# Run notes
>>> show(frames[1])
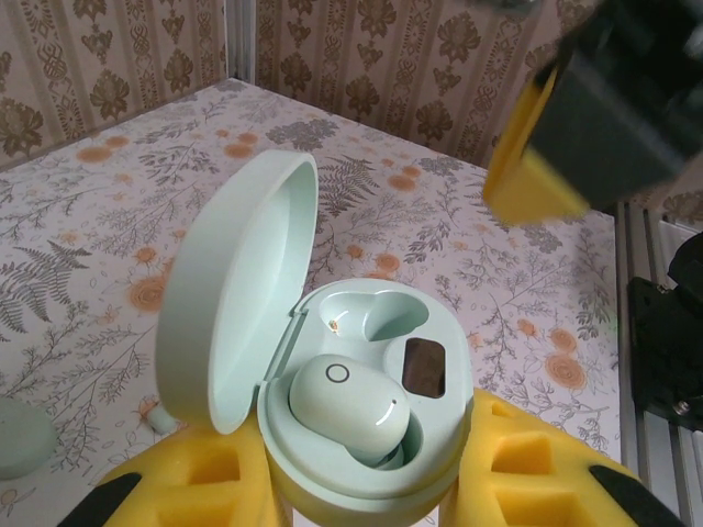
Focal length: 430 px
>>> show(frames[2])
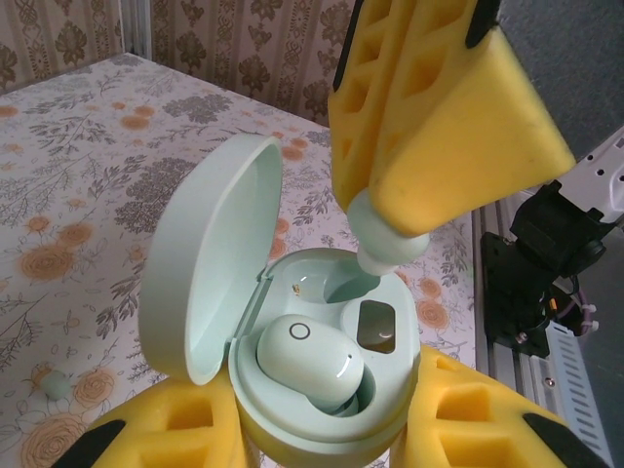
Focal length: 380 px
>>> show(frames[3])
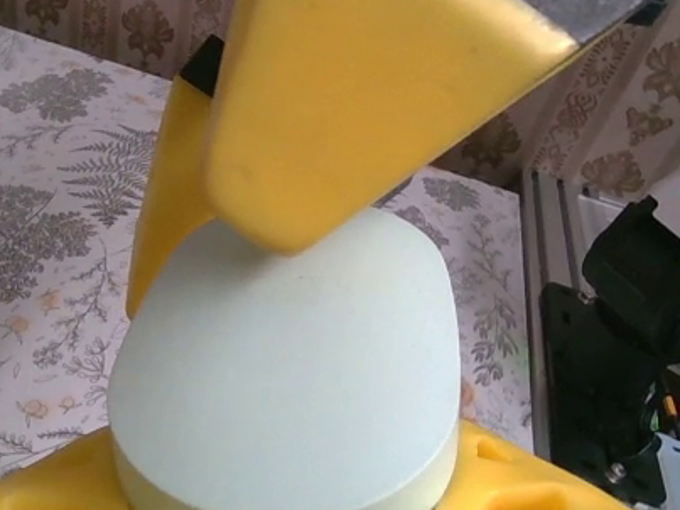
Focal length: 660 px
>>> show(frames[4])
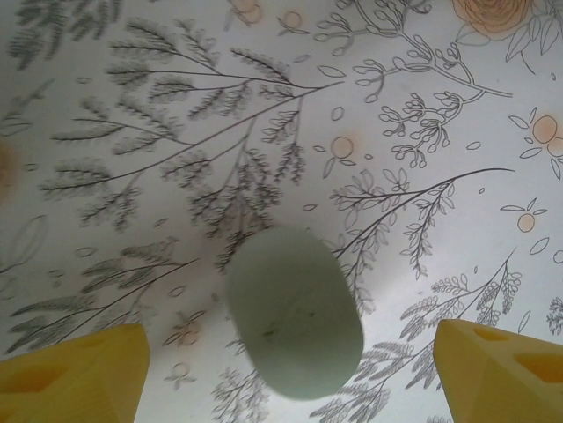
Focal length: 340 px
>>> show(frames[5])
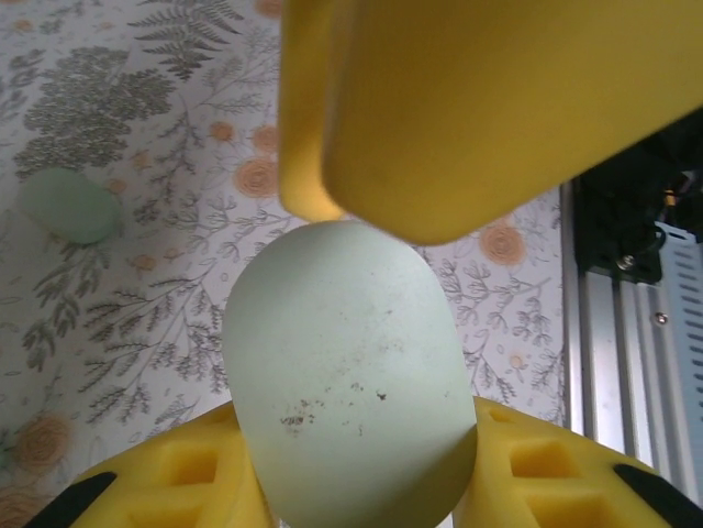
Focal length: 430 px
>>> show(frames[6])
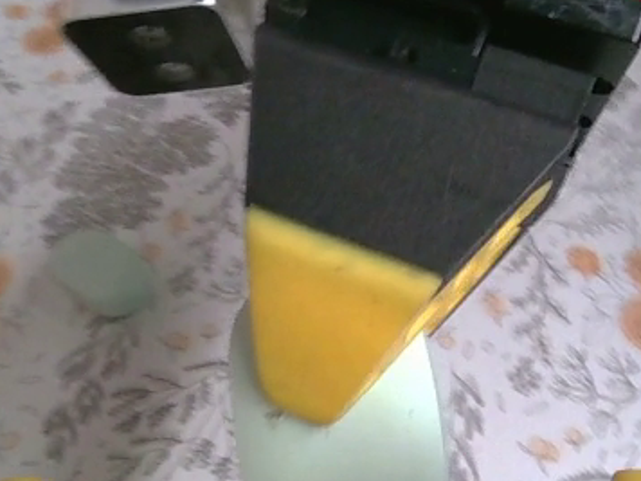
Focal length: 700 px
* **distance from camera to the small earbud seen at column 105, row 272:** 42 cm
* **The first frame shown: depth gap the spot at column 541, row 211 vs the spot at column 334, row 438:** 10 cm
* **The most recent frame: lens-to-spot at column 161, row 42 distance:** 17 cm
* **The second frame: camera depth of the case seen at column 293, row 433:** 6 cm
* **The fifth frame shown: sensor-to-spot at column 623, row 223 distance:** 37 cm
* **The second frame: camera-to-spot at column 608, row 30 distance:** 7 cm
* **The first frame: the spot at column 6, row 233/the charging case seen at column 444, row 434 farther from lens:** the spot at column 6, row 233
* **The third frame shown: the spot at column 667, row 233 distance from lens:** 43 cm
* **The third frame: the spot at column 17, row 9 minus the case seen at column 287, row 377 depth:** 71 cm
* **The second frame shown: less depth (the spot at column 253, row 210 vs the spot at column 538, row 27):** the spot at column 538, row 27
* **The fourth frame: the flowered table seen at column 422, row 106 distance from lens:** 14 cm
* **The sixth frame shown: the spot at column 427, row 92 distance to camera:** 12 cm
